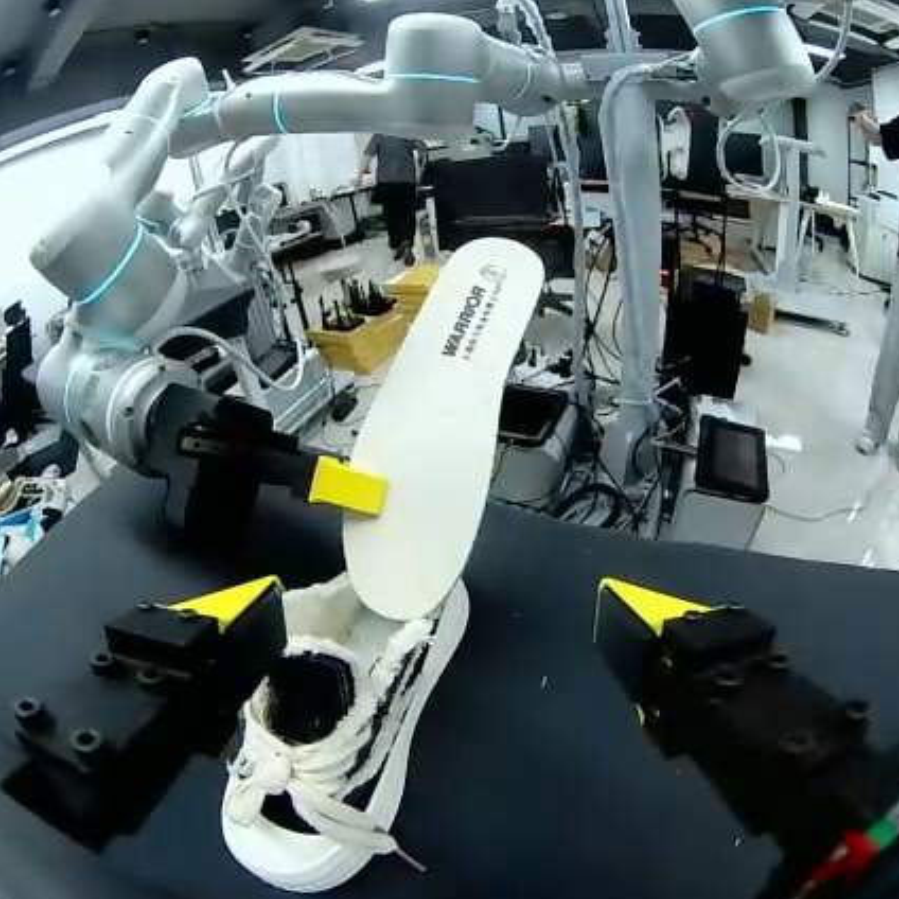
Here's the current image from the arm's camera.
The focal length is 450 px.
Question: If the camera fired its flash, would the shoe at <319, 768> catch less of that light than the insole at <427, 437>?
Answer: no

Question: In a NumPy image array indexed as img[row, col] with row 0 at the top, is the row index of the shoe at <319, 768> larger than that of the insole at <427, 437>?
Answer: yes

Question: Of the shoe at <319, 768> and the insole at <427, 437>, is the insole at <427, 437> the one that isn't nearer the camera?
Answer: yes

